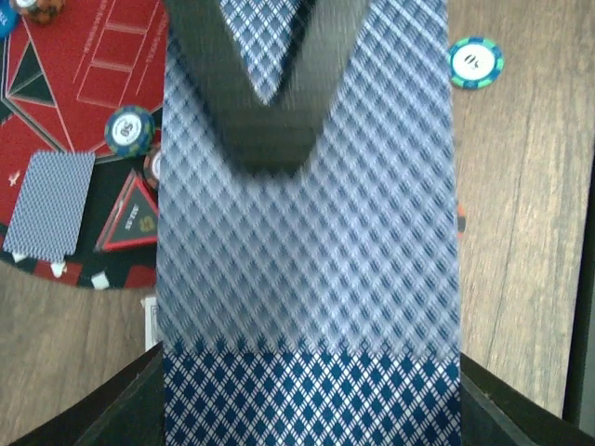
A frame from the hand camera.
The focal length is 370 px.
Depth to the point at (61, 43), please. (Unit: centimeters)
Roughly 33.4 centimeters from the viewpoint.
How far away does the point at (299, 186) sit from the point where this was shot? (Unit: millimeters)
The depth is 74 millimeters.
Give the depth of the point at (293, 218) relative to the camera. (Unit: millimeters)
It's 74 millimeters away.
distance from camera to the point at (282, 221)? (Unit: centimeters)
The point at (282, 221) sits about 7.4 centimeters away.
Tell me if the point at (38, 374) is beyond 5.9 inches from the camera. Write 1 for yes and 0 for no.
1
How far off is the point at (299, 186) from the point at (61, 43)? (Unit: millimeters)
Around 378 millimeters.
